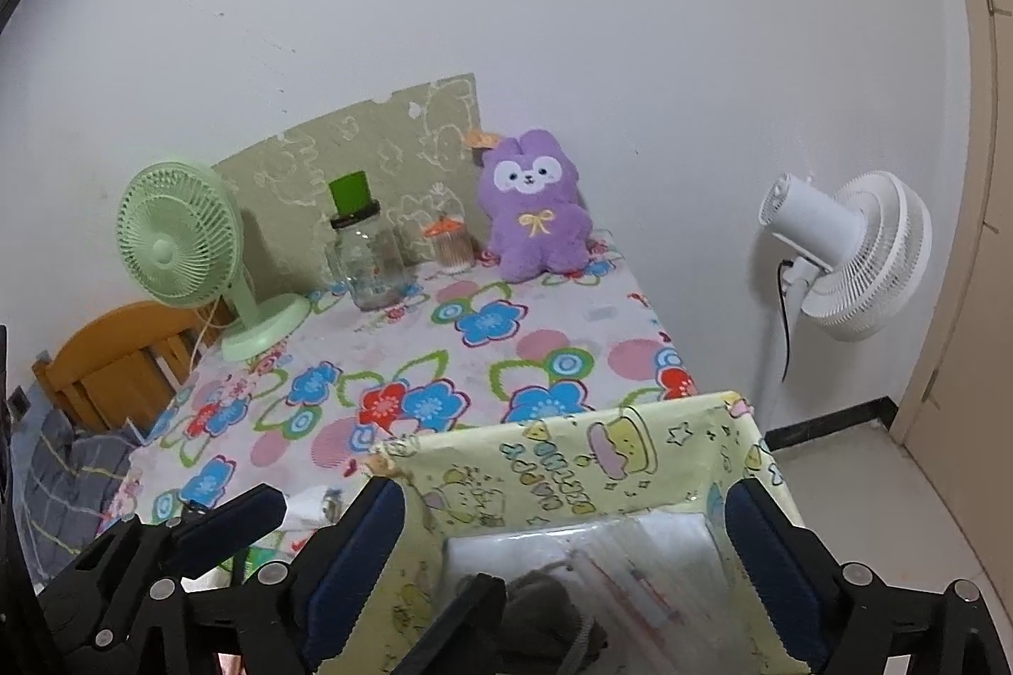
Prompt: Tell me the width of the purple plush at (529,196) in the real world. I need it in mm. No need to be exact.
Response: 125 millimetres

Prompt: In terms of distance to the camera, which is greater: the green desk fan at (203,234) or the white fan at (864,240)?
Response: Probably the white fan.

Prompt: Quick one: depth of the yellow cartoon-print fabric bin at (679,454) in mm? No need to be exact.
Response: 225 millimetres or so.

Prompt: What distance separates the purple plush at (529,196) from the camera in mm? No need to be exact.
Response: 532 millimetres.

